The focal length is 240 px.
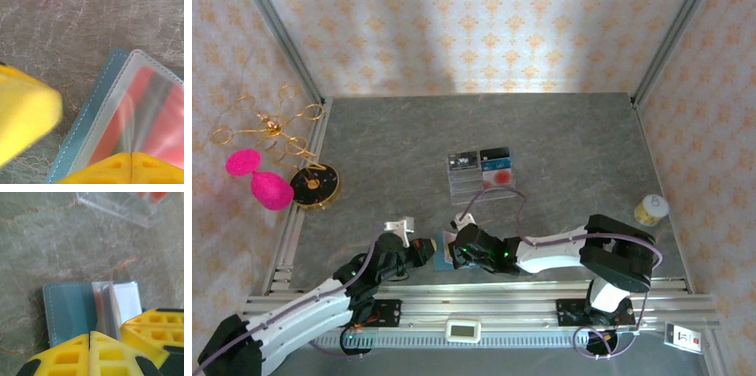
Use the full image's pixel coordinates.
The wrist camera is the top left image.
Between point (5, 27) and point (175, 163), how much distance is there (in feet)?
0.604

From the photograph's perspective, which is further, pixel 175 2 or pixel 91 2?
pixel 91 2

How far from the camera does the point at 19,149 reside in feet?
0.321

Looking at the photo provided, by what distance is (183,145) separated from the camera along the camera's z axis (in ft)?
0.385

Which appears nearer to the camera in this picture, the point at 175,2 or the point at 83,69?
the point at 175,2

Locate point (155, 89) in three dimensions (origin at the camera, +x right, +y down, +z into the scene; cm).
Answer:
(3.6, -0.1, 13.2)

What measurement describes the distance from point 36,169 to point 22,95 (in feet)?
0.289

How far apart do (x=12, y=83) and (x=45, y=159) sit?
0.269 ft

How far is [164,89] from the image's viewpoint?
0.425ft

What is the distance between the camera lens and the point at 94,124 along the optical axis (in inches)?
5.85

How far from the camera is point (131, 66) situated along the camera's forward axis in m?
0.145

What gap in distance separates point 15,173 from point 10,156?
3.49 inches

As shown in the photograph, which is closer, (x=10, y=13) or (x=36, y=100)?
(x=36, y=100)

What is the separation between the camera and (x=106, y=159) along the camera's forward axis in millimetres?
84

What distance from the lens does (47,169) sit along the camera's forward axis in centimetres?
16.2

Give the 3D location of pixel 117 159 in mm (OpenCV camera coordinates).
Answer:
(9, 24, 84)

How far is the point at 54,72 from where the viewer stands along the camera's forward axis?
179 mm
